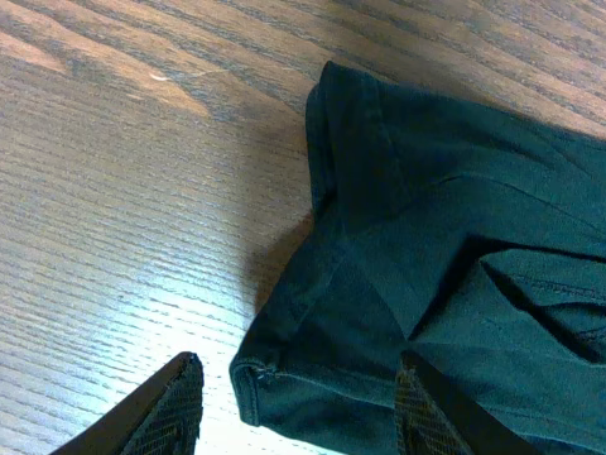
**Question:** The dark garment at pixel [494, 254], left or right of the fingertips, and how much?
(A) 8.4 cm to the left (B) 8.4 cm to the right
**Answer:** B

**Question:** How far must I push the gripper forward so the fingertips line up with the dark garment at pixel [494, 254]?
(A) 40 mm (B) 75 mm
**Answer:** B

